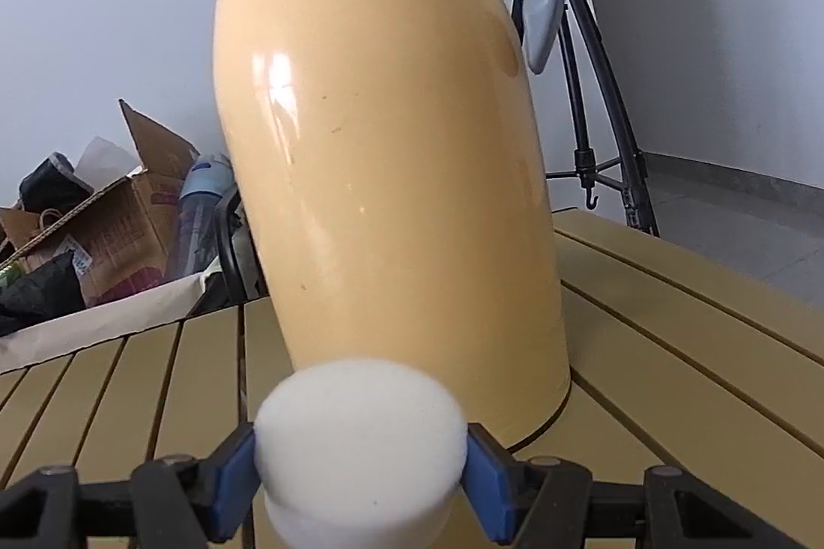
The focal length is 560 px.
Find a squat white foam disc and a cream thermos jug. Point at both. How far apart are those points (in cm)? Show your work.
Squat white foam disc: pixel (362, 444), depth ≈ 11.9 cm
Cream thermos jug: pixel (374, 96), depth ≈ 18.5 cm
Difference in the image plane ≈ 10.3 cm
Depth difference = 18.5 - 11.9 = 6.6 cm
Distance = sqrt(difference in the image plane^2 + depth difference^2) = sqrt(10.3^2 + 6.6^2) = 12.2 cm
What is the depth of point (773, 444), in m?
0.187
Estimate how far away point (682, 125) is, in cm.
209.6
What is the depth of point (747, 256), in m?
1.451
